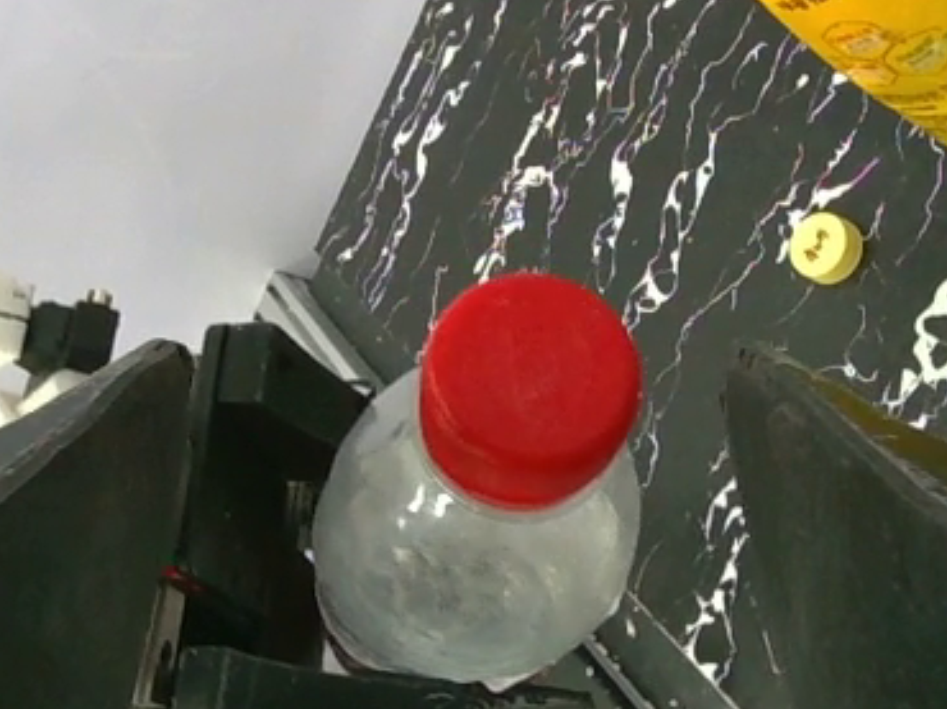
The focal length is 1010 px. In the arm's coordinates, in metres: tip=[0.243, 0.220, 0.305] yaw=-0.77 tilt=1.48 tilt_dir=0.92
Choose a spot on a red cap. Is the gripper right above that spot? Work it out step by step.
Red cap: at (528, 400)
Spot straight below the gripper: (461, 369)
Error right in the image ≈ 0.011 m
Error up in the image ≈ -0.007 m
Image right, in the arm's axes = (cos(yaw), sin(yaw)) = (cos(-0.77), sin(-0.77)) = (0.718, -0.696)
Image up, in the arm's axes = (-sin(yaw), cos(yaw)) = (0.696, 0.718)
Move = error right × image right + error up × image up = 0.011 × (0.718, -0.696) + (-0.007) × (0.696, 0.718) = (0.003, -0.013) m
New position = tip + move = (0.243, 0.220) + (0.003, -0.013) = (0.246, 0.207) m
Distance to move = √(0.003² + (-0.013)²) = 0.013 m
Lined up (within 0.02 m)? 0.013 < 0.02, so yes
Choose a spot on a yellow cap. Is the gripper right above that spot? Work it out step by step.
Yellow cap: at (825, 252)
Spot straight below the gripper: (461, 369)
Error right in the image ≈ -0.089 m, after correcting for the viewing angle (in raw pixels, the point is right of the landing spot)
Error up in the image ≈ 0.163 m
Image right, in the arm's axes = (cos(yaw), sin(yaw)) = (cos(-0.77), sin(-0.77)) = (0.718, -0.696)
Image up, in the arm's axes = (-sin(yaw), cos(yaw)) = (0.696, 0.718)
Move = error right × image right + error up × image up = -0.089 × (0.718, -0.696) + 0.163 × (0.696, 0.718) = (0.050, 0.179) m
New position = tip + move = (0.243, 0.220) + (0.050, 0.179) = (0.293, 0.399) m
Distance to move = √(0.050² + 0.179²) = 0.186 m
Lined up (within 0.02 m)? 0.186 ≥ 0.02, so no
